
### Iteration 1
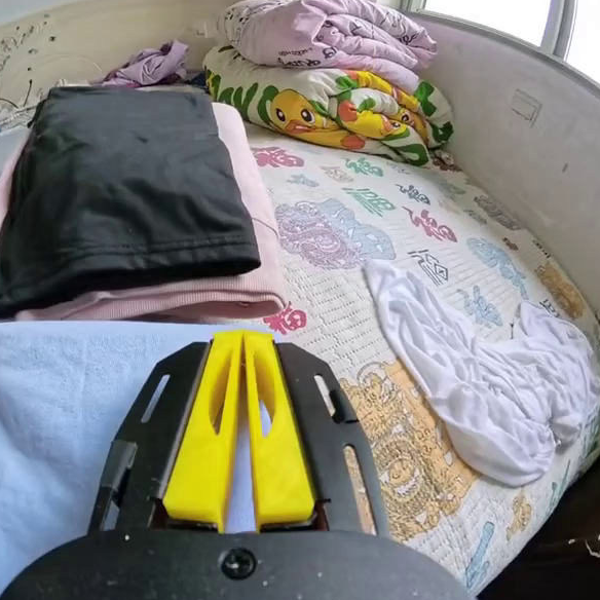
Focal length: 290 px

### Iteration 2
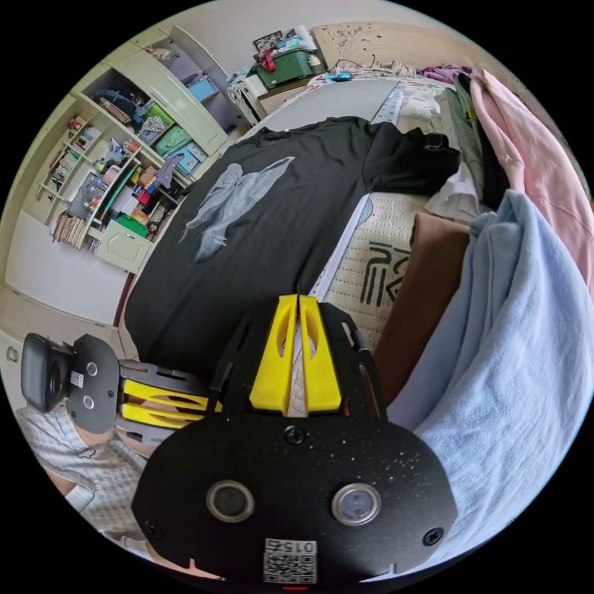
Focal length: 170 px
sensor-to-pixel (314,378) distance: 6.6 centimeters
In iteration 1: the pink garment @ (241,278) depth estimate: 24.9 centimeters
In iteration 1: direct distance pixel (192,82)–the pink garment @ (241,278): 163.4 centimeters
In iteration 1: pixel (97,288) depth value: 20.0 centimeters
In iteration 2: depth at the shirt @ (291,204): 24.2 centimeters
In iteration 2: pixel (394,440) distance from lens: 3.9 centimeters
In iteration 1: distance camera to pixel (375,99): 79.4 centimeters
